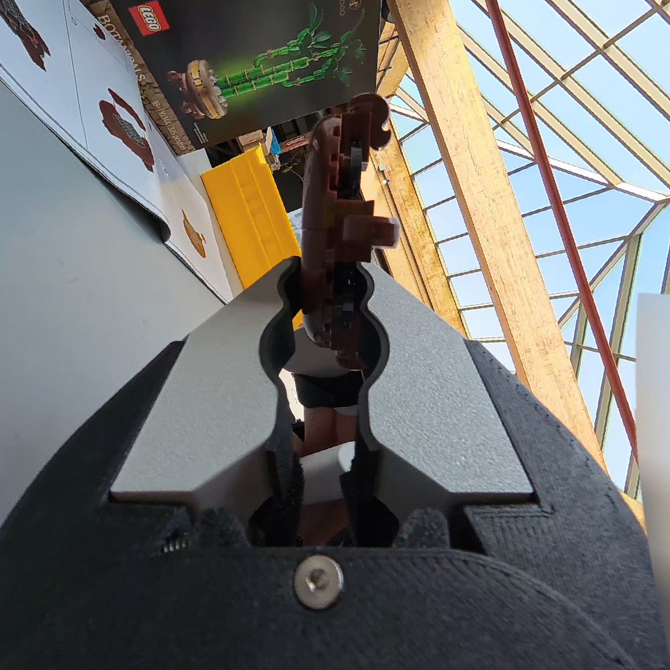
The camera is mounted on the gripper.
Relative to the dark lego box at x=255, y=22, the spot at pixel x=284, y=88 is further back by 8 centimetres.
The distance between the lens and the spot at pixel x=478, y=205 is 457 centimetres.
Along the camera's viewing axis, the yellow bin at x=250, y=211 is 61 centimetres out.
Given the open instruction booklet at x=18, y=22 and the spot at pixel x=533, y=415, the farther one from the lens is the open instruction booklet at x=18, y=22.
